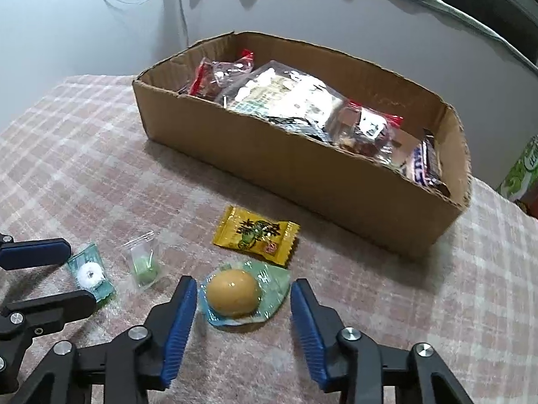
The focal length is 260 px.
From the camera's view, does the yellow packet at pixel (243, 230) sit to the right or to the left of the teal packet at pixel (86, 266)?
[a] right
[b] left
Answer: a
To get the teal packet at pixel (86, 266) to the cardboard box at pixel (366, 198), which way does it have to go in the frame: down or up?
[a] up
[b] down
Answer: a
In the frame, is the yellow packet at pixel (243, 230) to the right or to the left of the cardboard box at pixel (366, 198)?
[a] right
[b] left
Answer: b
